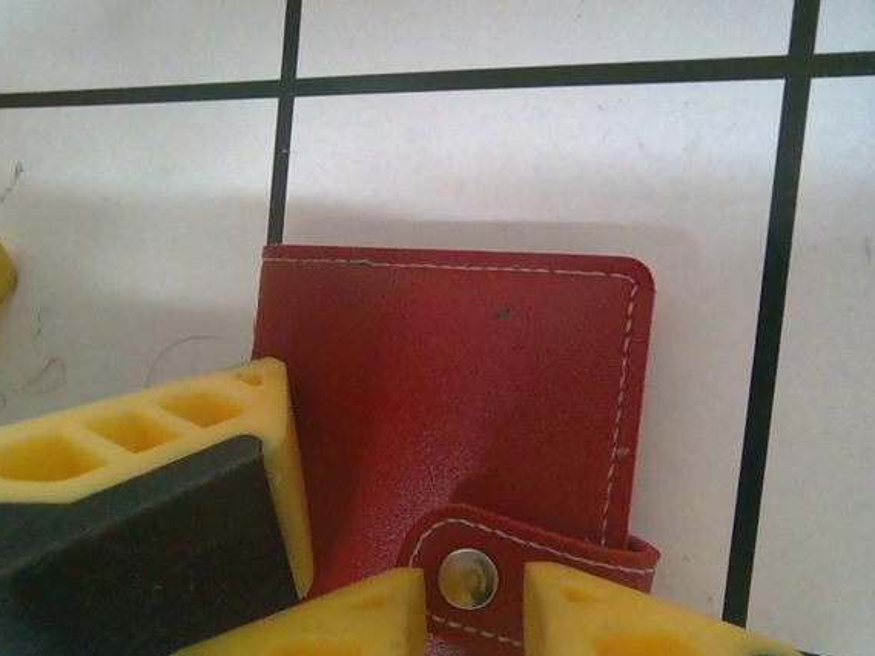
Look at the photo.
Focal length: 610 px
Question: I'm about to grab the metal snap stud. How wide is it? In mm, please.
Answer: 10 mm

Question: Checking: how far is the wallet located at (468, 383) from the metal snap stud located at (468, 575)?
(a) 58 mm
(b) 32 mm
Answer: (b)

Question: What's the z-distance of the metal snap stud from the camera?
(a) 31 mm
(b) 101 mm
(c) 17 mm
(d) 56 mm
Answer: (b)

